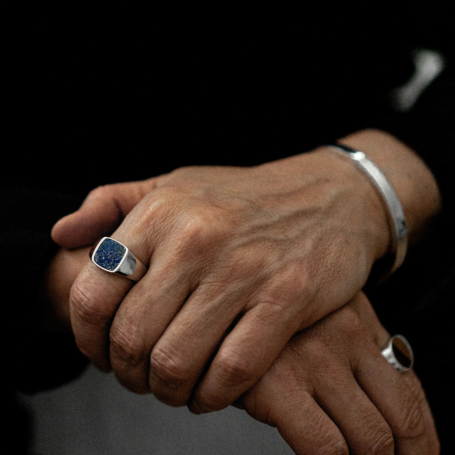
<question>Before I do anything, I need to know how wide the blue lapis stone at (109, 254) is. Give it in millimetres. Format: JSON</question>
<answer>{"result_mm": 11}</answer>
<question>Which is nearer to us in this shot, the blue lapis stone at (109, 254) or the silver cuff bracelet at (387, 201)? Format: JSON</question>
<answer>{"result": "blue lapis stone"}</answer>
